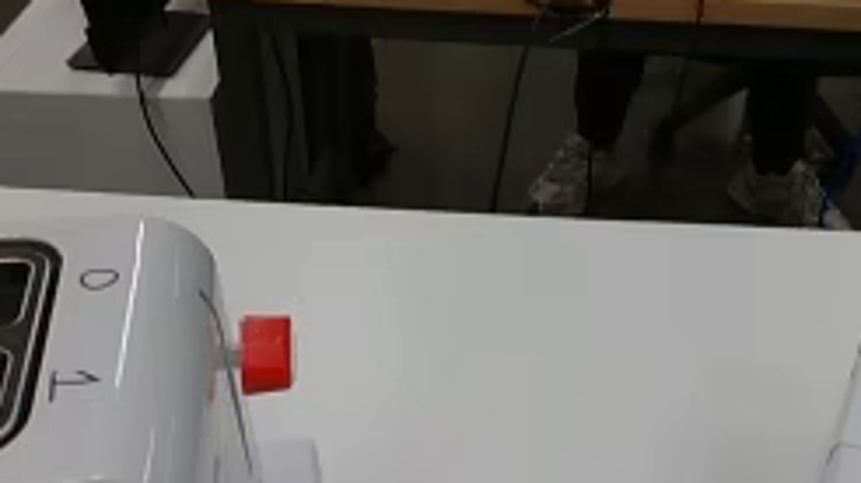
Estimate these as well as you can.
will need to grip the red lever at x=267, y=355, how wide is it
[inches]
About 0.8 in.
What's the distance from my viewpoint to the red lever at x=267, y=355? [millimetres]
400 mm or so.
